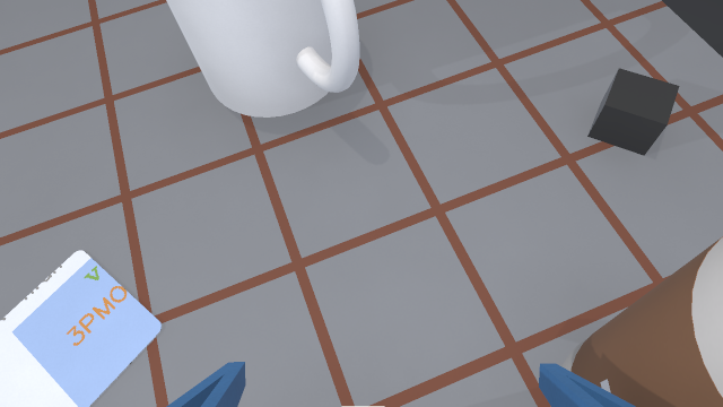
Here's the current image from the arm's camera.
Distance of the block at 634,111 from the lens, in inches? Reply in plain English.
Along the camera's viewing axis, the block at 634,111 is 7.5 inches out.
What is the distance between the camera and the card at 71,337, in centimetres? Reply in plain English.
In this image, the depth of the card at 71,337 is roughly 18.5 centimetres.
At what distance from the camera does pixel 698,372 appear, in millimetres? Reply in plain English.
Pixel 698,372 sits 85 millimetres from the camera.
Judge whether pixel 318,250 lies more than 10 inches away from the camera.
No
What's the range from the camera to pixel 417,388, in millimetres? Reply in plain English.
The distance from the camera to pixel 417,388 is 168 millimetres.
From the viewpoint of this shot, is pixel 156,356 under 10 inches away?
Yes
